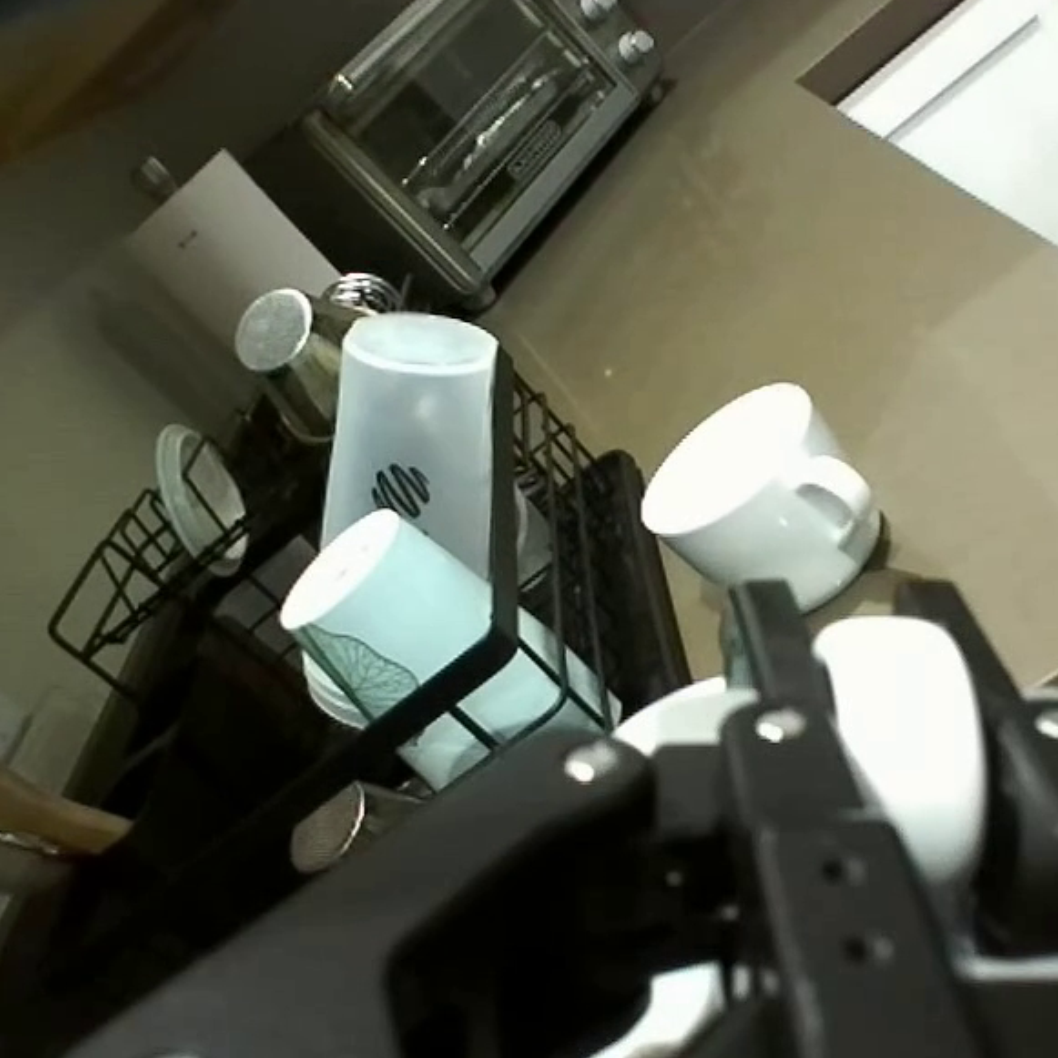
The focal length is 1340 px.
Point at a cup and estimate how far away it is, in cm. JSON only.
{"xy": [762, 508], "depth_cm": 55.0}
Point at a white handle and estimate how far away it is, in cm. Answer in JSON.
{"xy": [827, 476], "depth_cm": 54.2}
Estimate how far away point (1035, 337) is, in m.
0.627
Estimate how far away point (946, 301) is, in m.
0.719
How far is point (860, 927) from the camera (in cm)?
9.0
